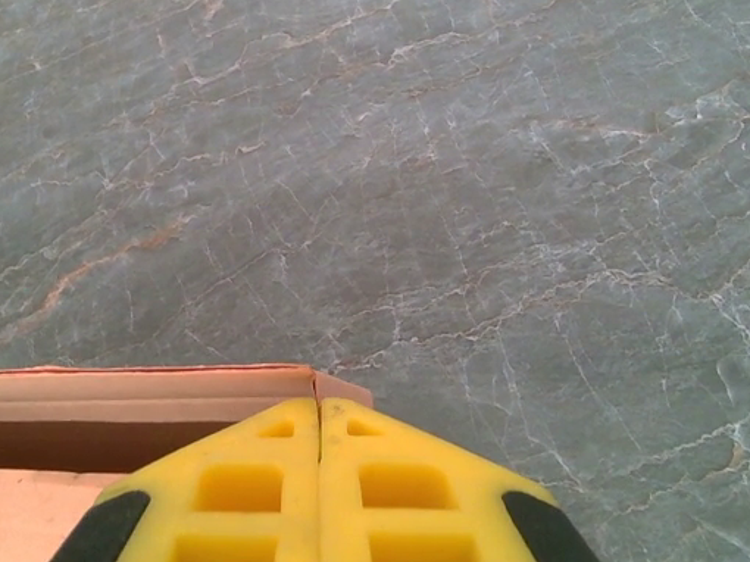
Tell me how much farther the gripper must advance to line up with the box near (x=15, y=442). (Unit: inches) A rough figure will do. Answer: 2 in
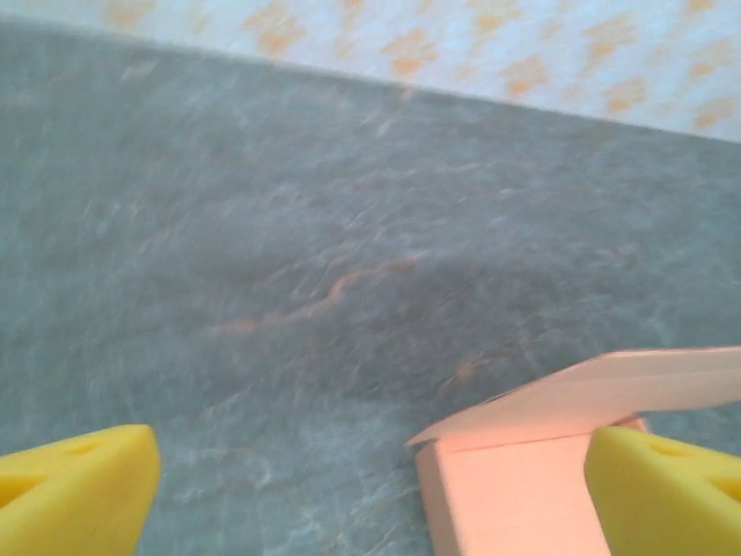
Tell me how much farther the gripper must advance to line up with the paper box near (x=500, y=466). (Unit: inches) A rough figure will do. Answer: 6 in
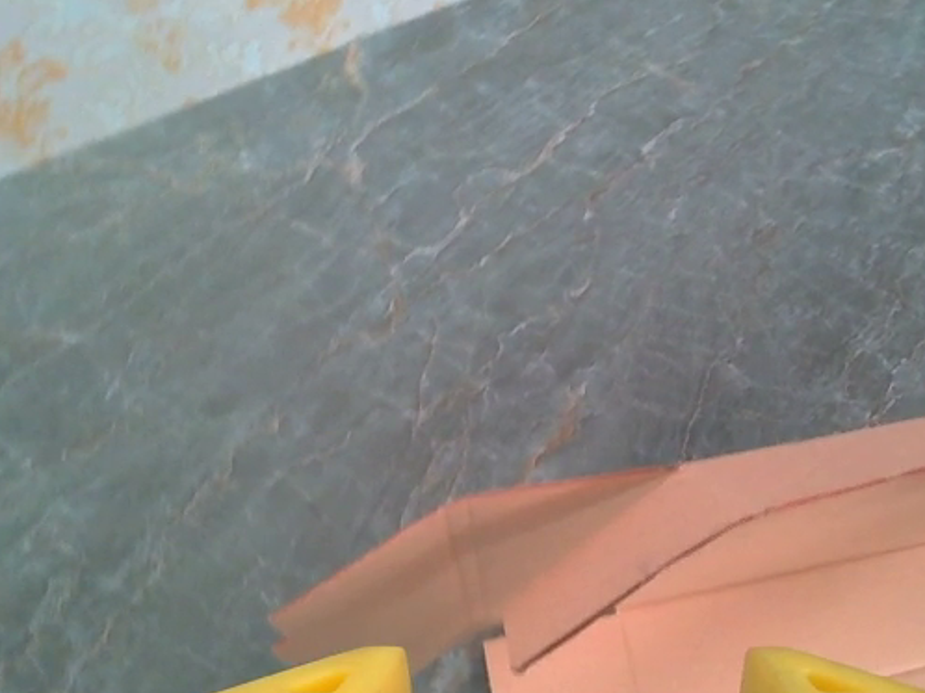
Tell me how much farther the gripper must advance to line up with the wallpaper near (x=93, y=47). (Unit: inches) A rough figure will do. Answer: 11 in
